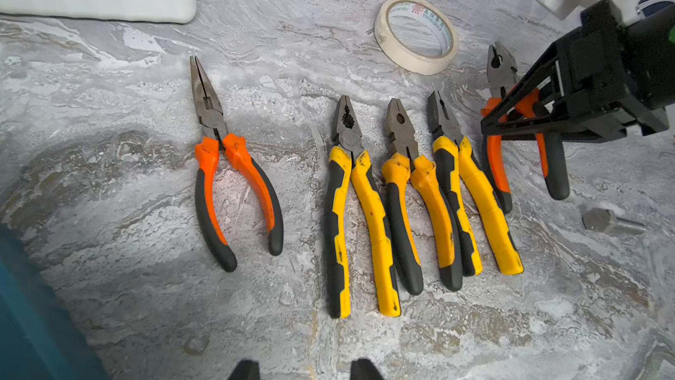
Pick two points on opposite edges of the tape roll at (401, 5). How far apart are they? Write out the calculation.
Real span ≈ 9.3 cm
Edges: (380, 8), (450, 61)
Span in pixels = sqrt((450 - 380)^2 + (61 - 8)^2) = 88 px
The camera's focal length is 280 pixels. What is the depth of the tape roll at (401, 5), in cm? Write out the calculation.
Depth = focal length * real span / span in pixels = 280 * 9.3 / 88 = 29.6 cm
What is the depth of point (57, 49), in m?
0.21
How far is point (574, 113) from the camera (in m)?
0.20
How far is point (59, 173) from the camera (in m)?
0.18
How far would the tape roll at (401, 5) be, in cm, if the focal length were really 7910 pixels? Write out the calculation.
Depth = focal length * real span / span in pixels = 7910 * 9.3 / 88 = 835.9 cm
